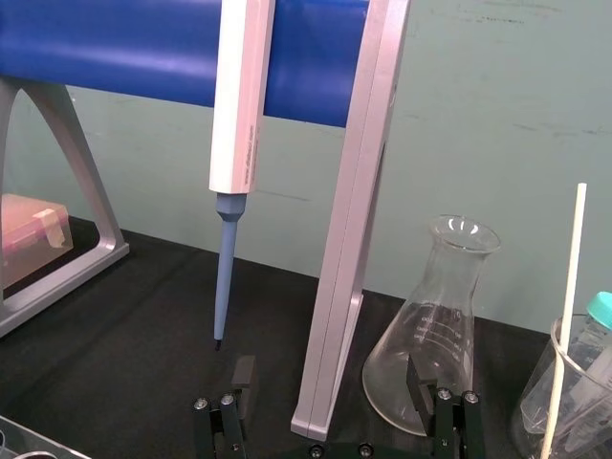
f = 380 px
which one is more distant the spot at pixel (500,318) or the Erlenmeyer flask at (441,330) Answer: The spot at pixel (500,318).
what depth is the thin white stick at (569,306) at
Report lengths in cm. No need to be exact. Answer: About 24 cm.
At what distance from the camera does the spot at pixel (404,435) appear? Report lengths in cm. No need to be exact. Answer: About 27 cm.
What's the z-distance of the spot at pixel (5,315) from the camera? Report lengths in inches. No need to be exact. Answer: About 12 in.
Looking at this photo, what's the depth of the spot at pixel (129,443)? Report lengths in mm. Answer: About 252 mm.
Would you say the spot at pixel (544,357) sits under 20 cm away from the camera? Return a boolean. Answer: False
